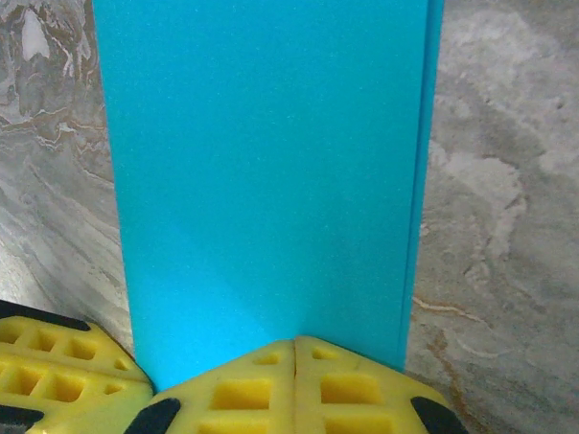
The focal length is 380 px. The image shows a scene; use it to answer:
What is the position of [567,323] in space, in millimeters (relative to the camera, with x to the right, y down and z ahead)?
(46, 18, 61)

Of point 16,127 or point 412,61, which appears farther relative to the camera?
point 16,127

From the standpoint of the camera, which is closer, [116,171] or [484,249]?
[484,249]

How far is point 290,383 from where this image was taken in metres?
0.069

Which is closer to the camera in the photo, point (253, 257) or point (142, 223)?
point (253, 257)

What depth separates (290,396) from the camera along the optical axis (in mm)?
64

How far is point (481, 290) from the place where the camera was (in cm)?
6.8

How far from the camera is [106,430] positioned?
0.121 metres

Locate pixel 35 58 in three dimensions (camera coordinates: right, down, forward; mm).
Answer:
(-98, -61, 144)

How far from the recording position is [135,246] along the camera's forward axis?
128 mm

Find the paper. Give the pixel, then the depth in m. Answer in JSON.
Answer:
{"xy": [263, 169], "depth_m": 0.091}

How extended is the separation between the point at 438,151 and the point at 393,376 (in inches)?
1.69

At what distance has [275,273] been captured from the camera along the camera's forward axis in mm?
95

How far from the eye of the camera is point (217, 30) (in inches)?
3.60

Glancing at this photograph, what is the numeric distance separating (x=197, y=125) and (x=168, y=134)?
13 millimetres

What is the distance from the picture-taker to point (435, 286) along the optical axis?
73mm

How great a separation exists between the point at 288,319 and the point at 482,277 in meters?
0.048

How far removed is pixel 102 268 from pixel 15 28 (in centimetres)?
10.3
